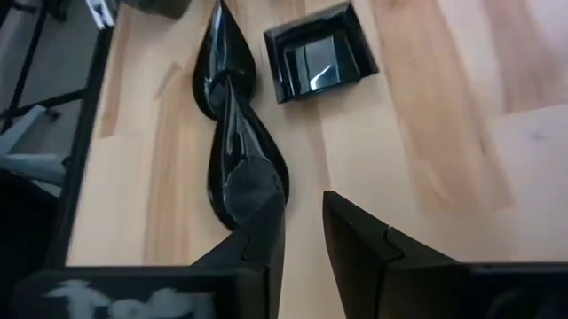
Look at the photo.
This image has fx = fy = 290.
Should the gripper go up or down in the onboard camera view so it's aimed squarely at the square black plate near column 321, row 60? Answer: up
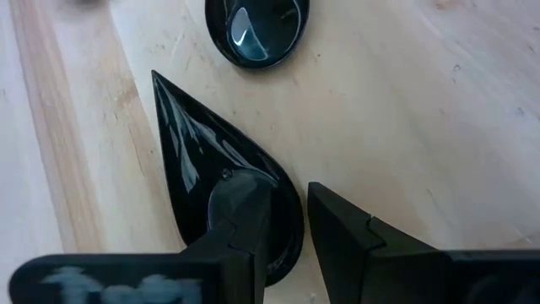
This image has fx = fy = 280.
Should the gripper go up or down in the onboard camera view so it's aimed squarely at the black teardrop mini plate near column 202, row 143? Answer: up
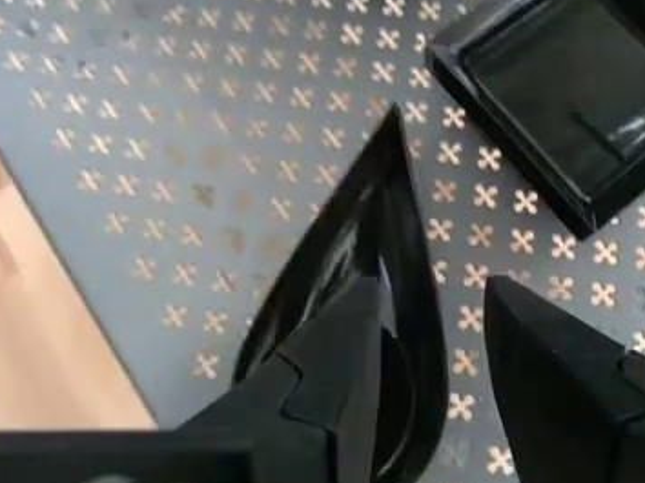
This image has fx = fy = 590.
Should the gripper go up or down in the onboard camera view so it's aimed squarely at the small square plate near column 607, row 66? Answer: up
